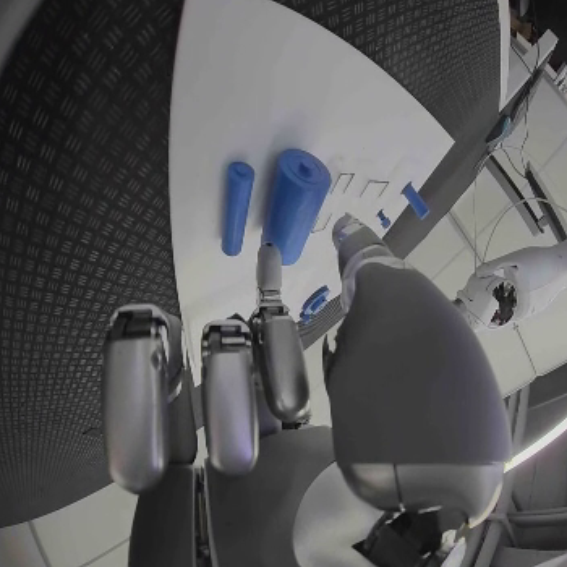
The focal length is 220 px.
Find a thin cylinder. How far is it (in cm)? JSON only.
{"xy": [237, 204], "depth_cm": 10.6}
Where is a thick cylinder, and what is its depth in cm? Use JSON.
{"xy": [295, 201], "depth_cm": 11.6}
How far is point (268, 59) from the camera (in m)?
0.072
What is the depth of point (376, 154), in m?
0.183
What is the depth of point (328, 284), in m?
0.407
